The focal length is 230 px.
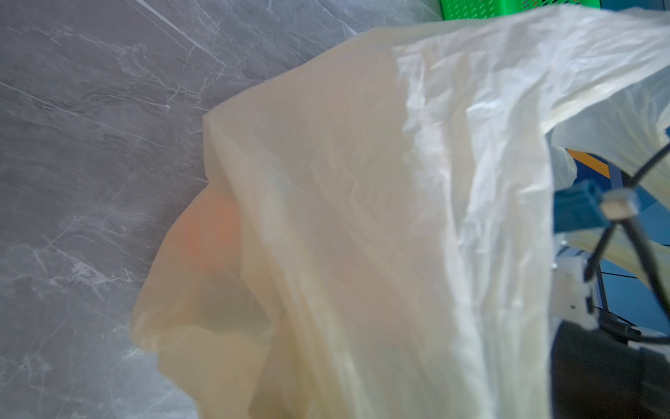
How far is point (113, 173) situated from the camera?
0.680ft

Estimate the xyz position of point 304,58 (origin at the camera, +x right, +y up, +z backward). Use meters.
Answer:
(-0.027, 0.164, -0.280)

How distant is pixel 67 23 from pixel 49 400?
0.954 ft

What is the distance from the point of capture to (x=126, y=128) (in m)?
0.212

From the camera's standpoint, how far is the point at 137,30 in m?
0.217

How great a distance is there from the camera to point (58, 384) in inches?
7.48

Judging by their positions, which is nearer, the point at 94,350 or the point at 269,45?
the point at 94,350

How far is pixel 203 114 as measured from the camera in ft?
0.775

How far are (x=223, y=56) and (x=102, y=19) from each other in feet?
0.324

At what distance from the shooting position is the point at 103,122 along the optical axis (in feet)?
0.674

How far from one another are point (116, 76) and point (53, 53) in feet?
0.141

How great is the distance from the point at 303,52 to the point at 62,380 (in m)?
0.367

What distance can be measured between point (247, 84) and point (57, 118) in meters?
0.160

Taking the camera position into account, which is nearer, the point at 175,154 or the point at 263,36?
the point at 175,154

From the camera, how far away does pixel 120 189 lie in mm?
209

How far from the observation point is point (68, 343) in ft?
0.633

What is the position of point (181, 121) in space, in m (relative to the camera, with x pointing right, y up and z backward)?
(-0.141, 0.076, -0.229)

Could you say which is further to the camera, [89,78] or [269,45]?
[269,45]

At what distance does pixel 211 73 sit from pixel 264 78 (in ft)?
0.173

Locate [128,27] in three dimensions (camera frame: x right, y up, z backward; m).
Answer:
(-0.181, 0.151, -0.214)

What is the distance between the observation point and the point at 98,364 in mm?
200
